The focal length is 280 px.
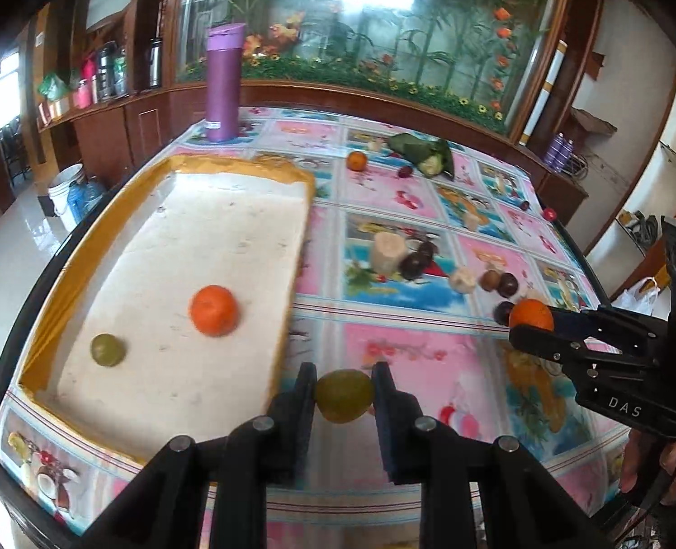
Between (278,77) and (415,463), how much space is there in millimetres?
1400

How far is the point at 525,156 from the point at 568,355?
149.5cm

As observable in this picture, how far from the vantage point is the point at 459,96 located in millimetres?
1092

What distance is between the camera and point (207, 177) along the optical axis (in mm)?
288

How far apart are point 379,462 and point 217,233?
241 millimetres

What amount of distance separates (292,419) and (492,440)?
0.175 metres

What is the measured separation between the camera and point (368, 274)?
25.4 cm

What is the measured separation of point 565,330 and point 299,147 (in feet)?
1.444

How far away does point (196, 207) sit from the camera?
0.899 feet

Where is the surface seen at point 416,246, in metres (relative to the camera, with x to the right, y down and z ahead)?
(0.085, -0.031, 0.295)

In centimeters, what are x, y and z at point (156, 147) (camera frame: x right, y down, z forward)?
(-94.7, -68.7, 111.9)

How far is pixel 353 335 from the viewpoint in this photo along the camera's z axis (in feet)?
0.681

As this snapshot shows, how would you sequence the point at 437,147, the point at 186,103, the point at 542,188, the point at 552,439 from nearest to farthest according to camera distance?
the point at 552,439
the point at 437,147
the point at 186,103
the point at 542,188

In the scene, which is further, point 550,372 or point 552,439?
point 550,372

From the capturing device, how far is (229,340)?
7.21 inches

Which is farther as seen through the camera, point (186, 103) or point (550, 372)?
point (186, 103)

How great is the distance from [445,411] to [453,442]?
0.134 m

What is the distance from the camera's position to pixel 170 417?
5.35 inches

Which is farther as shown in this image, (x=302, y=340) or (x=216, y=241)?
(x=216, y=241)

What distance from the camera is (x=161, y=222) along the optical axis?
0.250 m

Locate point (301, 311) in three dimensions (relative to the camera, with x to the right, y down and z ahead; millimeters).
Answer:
(-29, 28, 214)

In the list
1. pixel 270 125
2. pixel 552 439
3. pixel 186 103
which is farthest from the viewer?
pixel 186 103

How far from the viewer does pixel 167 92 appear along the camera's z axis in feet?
3.117
